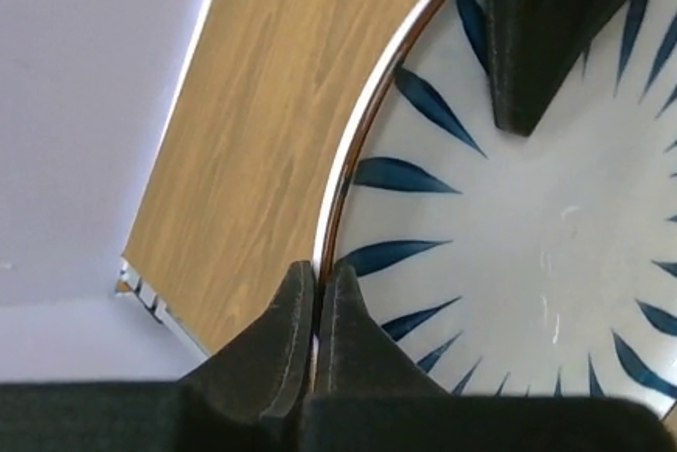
1. If the camera stays put, does the blue-lined patterned bowl located at [570, 258] need to go right or left to end up horizontally centred?
left
2. Along the gripper's pointing axis, does a displacement of 90 millimeters leave the fingertips short of the plane level with the blue-lined patterned bowl located at [570, 258]?
no
